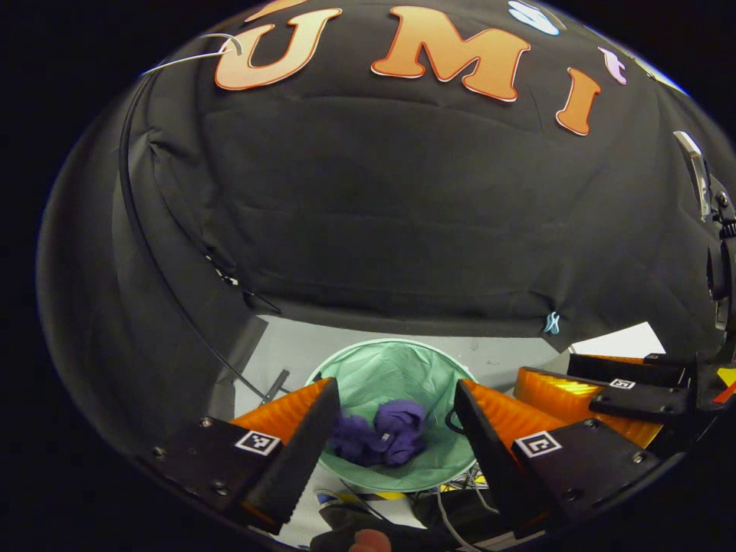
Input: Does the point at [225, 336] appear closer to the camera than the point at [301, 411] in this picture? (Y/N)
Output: N
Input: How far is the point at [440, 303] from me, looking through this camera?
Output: 36.5 inches
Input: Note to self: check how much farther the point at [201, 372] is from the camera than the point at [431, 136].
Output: 6.6 inches
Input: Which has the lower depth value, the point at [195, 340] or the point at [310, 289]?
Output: The point at [195, 340]
